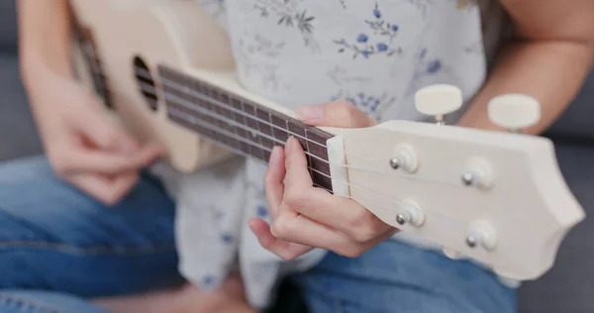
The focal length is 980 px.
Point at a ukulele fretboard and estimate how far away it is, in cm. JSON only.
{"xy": [240, 123], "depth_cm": 68.9}
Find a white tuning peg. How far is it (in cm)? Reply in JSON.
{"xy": [514, 111], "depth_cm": 48.0}
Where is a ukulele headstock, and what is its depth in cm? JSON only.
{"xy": [465, 182], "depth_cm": 49.8}
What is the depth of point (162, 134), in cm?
85.6
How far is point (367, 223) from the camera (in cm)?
58.0
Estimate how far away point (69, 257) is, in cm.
85.7
